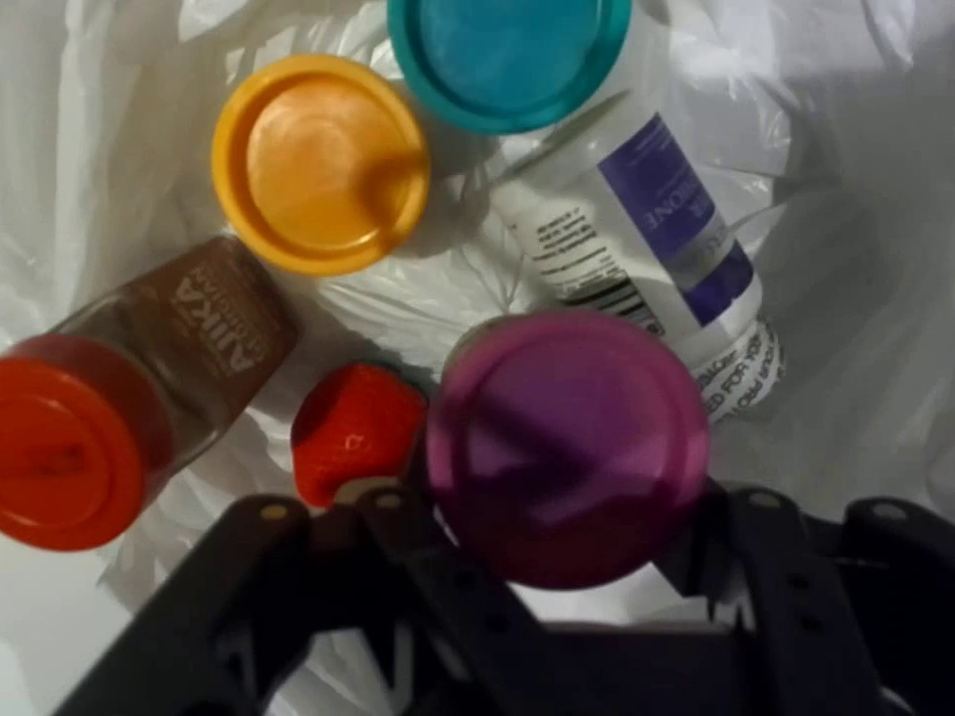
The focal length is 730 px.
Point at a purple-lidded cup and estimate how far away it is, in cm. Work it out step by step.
Location: (565, 448)
Endpoints: (426, 460), (708, 438)
Span in the image = sqrt((708 - 426)^2 + (460 - 438)^2) = 283 px
True span: about 5.1 cm
Distance = focal length * true span / span in the image = 730 * 5.1 / 283 = 13.2 cm
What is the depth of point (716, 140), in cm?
20.5
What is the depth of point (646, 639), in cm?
9.4
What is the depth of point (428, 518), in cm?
11.9
